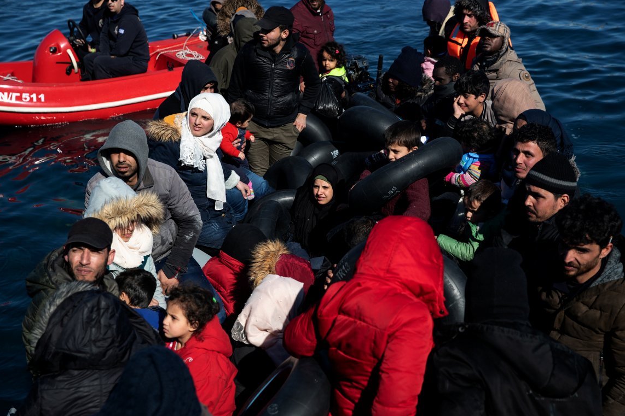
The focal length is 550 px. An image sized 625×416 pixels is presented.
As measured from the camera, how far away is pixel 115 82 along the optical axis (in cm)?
990

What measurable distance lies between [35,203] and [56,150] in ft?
5.49

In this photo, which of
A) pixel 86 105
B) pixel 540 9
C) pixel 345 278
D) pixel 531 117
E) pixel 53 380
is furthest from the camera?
pixel 540 9

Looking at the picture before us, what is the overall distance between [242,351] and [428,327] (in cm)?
182

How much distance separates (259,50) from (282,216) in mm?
1730

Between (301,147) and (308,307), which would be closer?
(308,307)

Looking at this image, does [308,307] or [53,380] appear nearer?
[53,380]

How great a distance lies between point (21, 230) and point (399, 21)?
37.9ft

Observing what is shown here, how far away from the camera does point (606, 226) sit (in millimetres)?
2625

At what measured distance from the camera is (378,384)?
2210 mm

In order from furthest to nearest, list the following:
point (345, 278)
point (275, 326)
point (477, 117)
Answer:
1. point (477, 117)
2. point (275, 326)
3. point (345, 278)

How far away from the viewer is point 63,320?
2239 mm

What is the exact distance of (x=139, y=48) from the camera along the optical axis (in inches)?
380

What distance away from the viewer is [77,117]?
9962 millimetres

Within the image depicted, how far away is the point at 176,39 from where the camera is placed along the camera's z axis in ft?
39.9

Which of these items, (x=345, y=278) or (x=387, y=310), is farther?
(x=345, y=278)

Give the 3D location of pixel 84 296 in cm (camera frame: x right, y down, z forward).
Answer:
(-95, 37, 229)

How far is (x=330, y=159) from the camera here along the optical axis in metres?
6.14

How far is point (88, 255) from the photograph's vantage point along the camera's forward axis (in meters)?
2.99

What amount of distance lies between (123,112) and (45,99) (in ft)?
4.35

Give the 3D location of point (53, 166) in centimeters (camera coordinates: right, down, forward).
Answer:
(-418, -67, 888)

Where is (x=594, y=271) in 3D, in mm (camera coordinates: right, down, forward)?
(1406, 320, 2737)

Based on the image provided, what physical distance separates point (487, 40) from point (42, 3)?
719 inches
